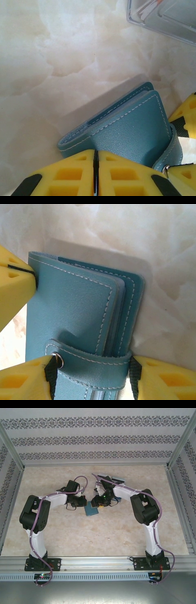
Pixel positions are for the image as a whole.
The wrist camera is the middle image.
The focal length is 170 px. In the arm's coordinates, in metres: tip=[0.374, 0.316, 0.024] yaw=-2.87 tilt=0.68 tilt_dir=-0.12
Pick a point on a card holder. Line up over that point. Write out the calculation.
Card holder: pixel (76, 311)
Where the gripper would land: (94, 363)
Error right in the picture: about -0.007 m
Error up in the picture: about 0.031 m
Picture right, in the arm's axes = (cos(yaw), sin(yaw)) = (cos(-2.87), sin(-2.87)) = (-0.963, -0.268)
Picture up, in the arm's axes = (-sin(yaw), cos(yaw)) = (0.268, -0.963)
Move = error right * picture right + error up * picture up = -0.007 * (-0.963, -0.268) + 0.031 * (0.268, -0.963) = (0.015, -0.028) m
Target = tip + move = (0.374, 0.316) + (0.015, -0.028) = (0.389, 0.288) m
Distance to move = sqrt(0.015^2 + (-0.028)^2) = 0.032 m
Already lined up (within 0.02 m)? 0.032 >= 0.02, so no
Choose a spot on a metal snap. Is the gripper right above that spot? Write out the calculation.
Metal snap: pixel (57, 357)
Where the gripper would land: (94, 363)
Error right in the picture: about -0.015 m
Error up in the picture: about 0.004 m
Picture right, in the arm's axes = (cos(yaw), sin(yaw)) = (cos(-2.87), sin(-2.87)) = (-0.963, -0.268)
Picture up, in the arm's axes = (-sin(yaw), cos(yaw)) = (0.268, -0.963)
Move = error right * picture right + error up * picture up = -0.015 * (-0.963, -0.268) + 0.004 * (0.268, -0.963) = (0.016, 0.000) m
Target = tip + move = (0.374, 0.316) + (0.016, 0.000) = (0.390, 0.316) m
Distance to move = sqrt(0.016^2 + 0.000^2) = 0.016 m
Lined up (within 0.02 m)? 0.016 < 0.02, so yes
